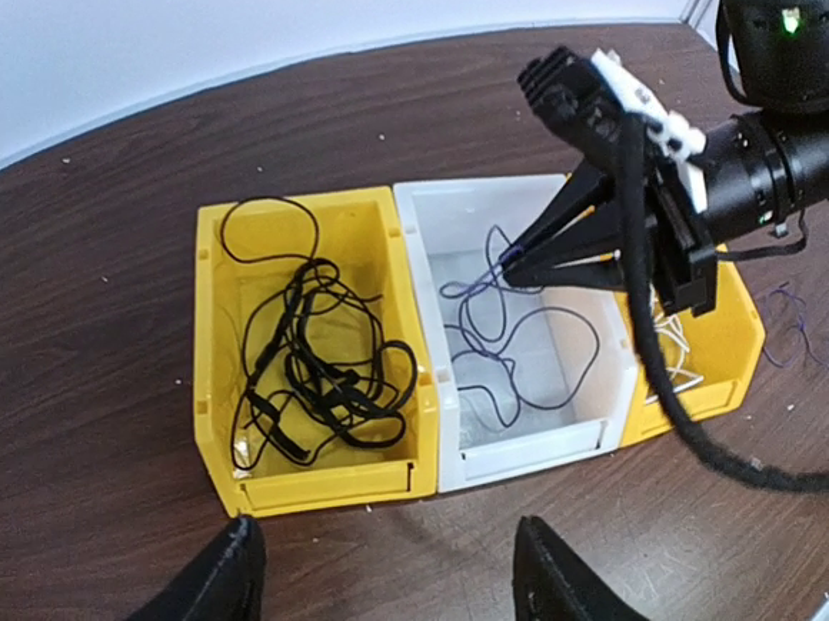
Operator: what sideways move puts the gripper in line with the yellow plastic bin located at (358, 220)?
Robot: For the yellow plastic bin located at (358, 220): 2.0 cm left.
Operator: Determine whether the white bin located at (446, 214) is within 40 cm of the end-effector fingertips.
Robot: yes
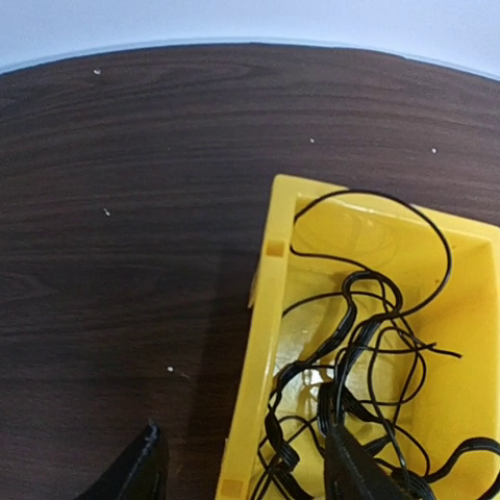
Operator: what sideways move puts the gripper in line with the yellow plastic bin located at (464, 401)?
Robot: For the yellow plastic bin: 10.5 cm right.
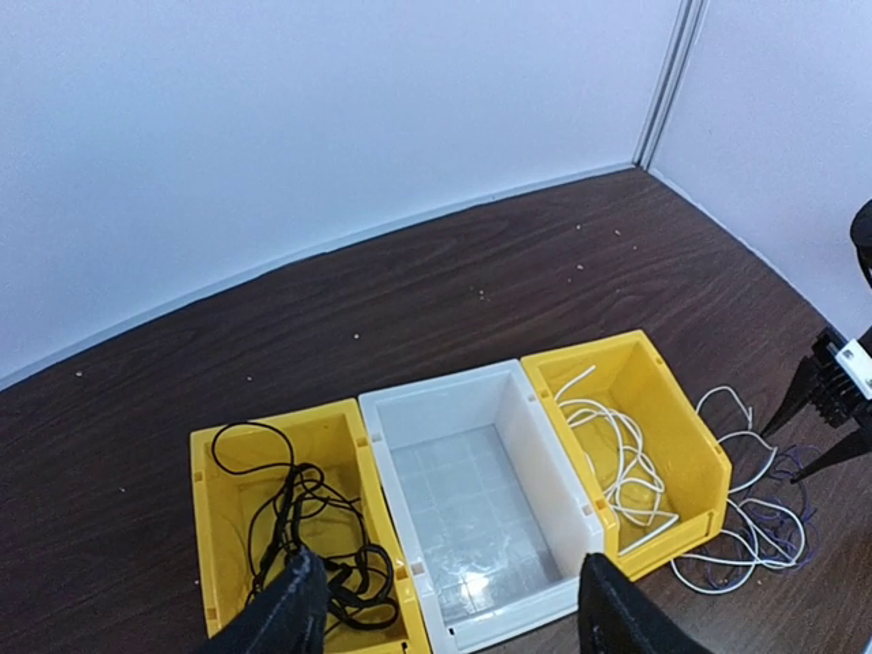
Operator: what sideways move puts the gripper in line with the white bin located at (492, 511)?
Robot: For the white bin located at (492, 511): 3.1 cm right.
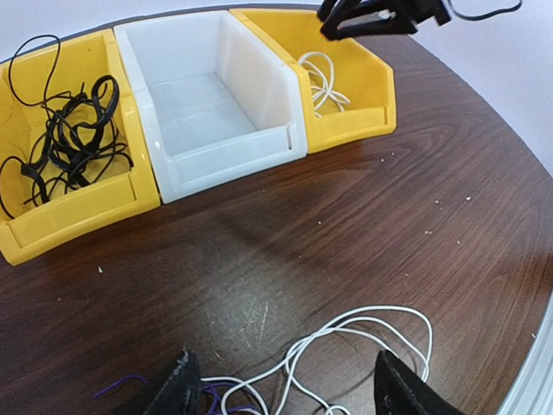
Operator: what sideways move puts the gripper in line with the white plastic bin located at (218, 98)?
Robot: For the white plastic bin located at (218, 98): 7.3 cm left.
